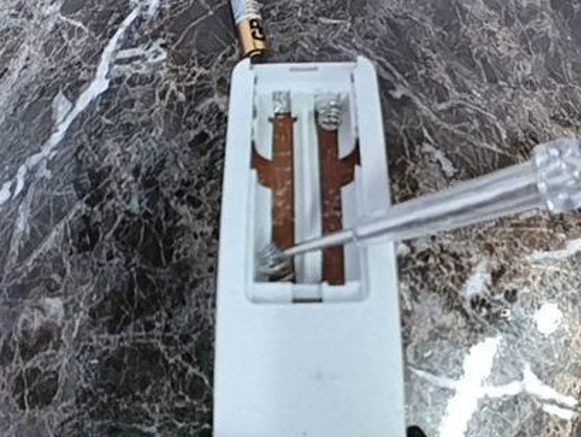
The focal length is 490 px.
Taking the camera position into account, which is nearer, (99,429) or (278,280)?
(278,280)

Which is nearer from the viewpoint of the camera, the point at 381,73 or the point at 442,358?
the point at 442,358

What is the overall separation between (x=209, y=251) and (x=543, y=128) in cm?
14.3

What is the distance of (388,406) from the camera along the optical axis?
0.083m

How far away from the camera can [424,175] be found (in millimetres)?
173

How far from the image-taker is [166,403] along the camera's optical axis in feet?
0.486

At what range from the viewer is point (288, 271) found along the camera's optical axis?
0.333ft

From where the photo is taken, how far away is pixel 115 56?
0.177m

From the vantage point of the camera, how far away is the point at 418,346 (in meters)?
0.158

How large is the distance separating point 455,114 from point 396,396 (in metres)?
0.129

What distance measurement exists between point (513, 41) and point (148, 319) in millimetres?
188

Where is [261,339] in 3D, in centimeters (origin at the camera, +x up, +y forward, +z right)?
(-2.3, 8.9, -0.5)

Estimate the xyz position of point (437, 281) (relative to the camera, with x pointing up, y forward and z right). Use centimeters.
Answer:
(-2.2, 16.4, 5.1)

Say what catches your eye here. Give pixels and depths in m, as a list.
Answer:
- white remote control (309, 390): 0.085 m

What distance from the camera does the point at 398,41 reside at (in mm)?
186

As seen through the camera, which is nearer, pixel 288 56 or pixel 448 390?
pixel 448 390

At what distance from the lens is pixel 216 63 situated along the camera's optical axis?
178 millimetres

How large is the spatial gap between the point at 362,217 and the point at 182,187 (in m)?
0.086
